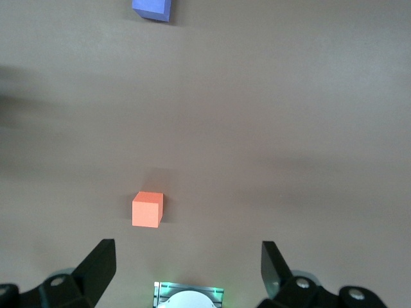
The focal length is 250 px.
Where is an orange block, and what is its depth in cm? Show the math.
Position in the image: (147, 210)
Edges: (146, 226), (148, 191)
Apparent size = √((148 - 146)² + (226 - 191)²) = 35 px
Actual size ≈ 8.3 cm
Depth = focal length · actual size / apparent size = 250 · 8.3 / 35 = 59.3 cm
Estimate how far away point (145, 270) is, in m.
0.686
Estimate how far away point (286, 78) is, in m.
0.551
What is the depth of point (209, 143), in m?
0.591
